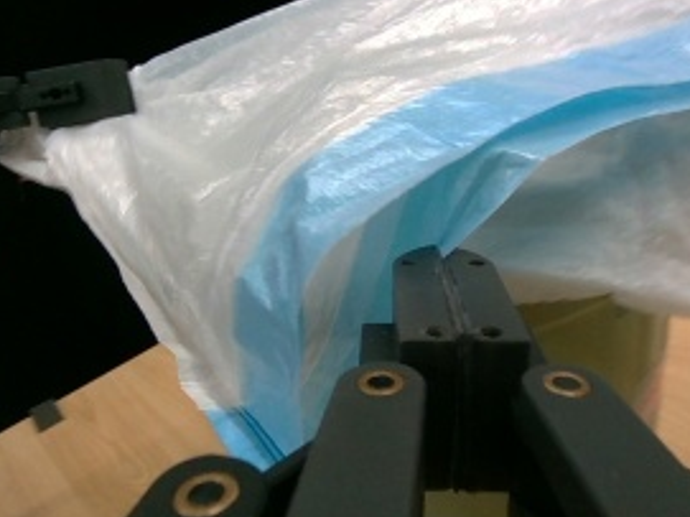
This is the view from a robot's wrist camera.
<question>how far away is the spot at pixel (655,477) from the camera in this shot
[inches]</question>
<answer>About 2.1 in</answer>
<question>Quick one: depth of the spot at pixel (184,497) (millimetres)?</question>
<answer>About 58 mm</answer>
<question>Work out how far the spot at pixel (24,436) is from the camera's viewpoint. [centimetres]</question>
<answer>About 48.0 cm</answer>
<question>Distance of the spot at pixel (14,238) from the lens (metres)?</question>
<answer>About 1.042 m</answer>
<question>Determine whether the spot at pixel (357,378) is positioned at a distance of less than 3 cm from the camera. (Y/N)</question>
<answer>N</answer>
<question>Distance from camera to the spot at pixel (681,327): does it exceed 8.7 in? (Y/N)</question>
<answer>Y</answer>
